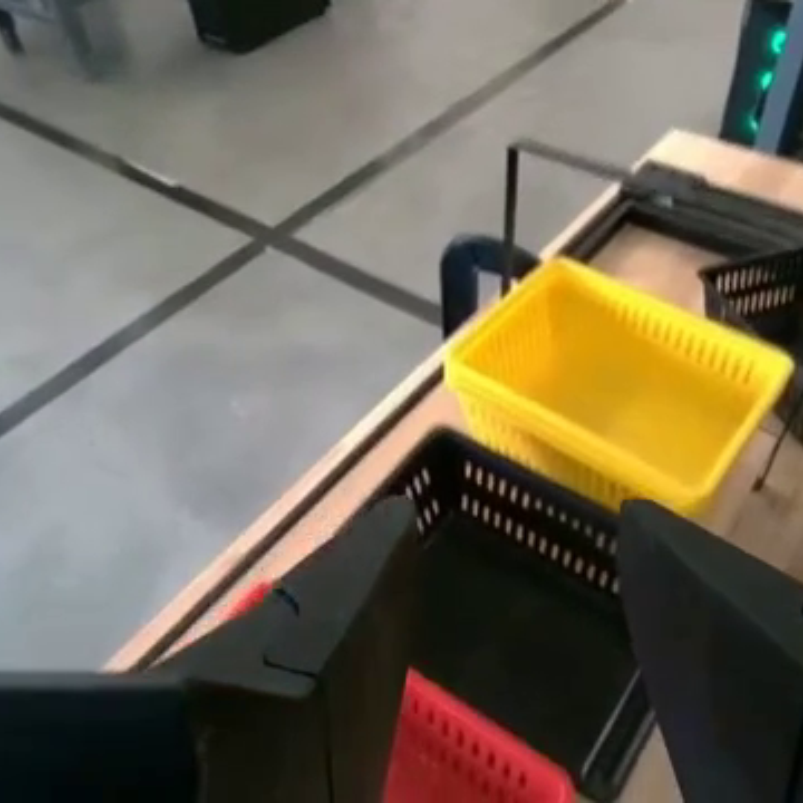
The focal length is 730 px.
Is the yellow basket at (610, 387) closer to the camera or farther from it than the red basket at (462, 761)?
farther
Would you say the claw sits to the left of the yellow basket at (610, 387)? (Y/N)
Y.
Taking the red basket at (462, 761) as reference, does the yellow basket at (610, 387) lie to the right or left of it in the picture?
right
which way vertically in the image should the gripper go to back away from the red basket at (462, 761), down or up?
up
